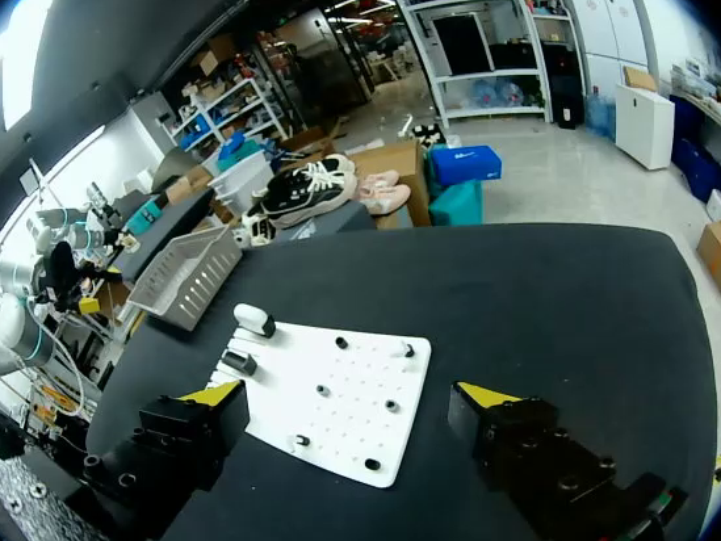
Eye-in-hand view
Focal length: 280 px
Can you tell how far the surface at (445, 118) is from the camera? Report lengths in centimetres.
257.2 cm from the camera.

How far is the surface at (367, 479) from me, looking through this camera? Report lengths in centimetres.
About 19.8 cm.

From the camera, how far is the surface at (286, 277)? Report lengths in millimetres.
Around 465 mm.

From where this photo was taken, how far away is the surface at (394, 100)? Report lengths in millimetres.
About 4030 mm.

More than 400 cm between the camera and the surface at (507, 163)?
No

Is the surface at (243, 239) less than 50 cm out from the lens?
No

